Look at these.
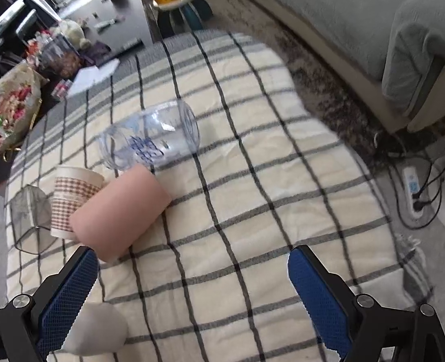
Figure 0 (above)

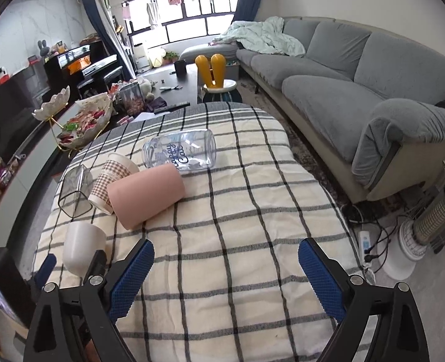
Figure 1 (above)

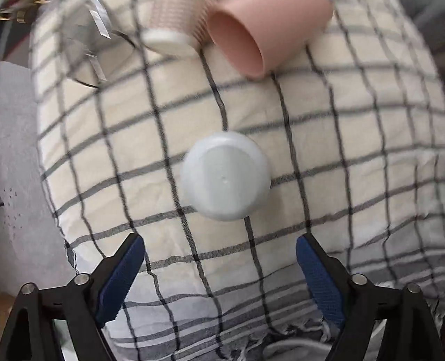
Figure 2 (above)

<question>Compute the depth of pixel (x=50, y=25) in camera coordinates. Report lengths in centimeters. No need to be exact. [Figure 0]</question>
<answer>211 cm</answer>
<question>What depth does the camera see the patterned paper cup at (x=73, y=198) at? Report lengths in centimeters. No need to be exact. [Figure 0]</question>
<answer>27 cm</answer>
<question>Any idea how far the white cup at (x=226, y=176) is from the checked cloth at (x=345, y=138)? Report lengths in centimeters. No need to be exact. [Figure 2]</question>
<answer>14 cm</answer>
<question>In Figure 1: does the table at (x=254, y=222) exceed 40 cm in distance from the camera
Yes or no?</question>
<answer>no</answer>
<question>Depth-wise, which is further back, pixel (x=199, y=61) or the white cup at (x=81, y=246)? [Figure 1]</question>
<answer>pixel (x=199, y=61)</answer>
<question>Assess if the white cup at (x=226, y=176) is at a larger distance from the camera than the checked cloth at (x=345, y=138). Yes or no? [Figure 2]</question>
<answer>no</answer>
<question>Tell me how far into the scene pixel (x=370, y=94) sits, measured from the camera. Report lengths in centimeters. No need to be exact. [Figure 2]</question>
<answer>18 cm</answer>
